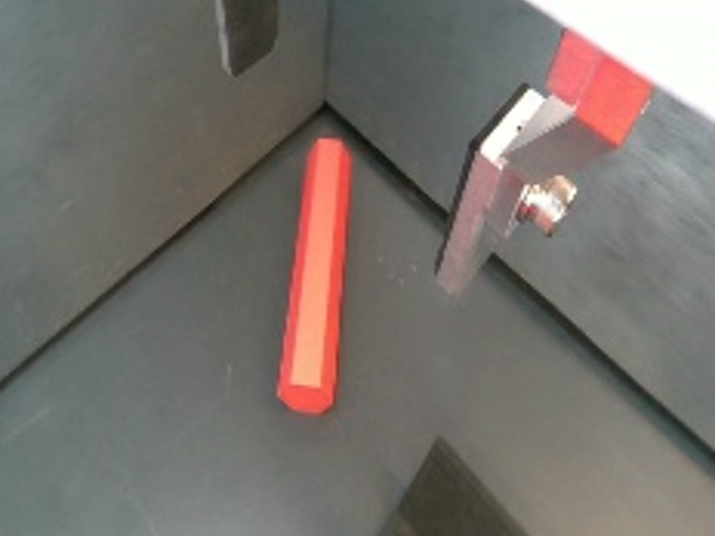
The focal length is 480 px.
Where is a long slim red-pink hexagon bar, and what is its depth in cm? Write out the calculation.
Location: (315, 275)
Opposite edges: (295, 275), (344, 278)
Size in the image = √((344 - 295)² + (278 - 275)²) = 49 px
True size ≈ 3.3 cm
Distance = focal length × true size / size in the image = 480 × 3.3 / 49 = 32.3 cm
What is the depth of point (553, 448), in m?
0.284
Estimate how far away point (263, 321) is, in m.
0.324
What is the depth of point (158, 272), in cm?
34.2
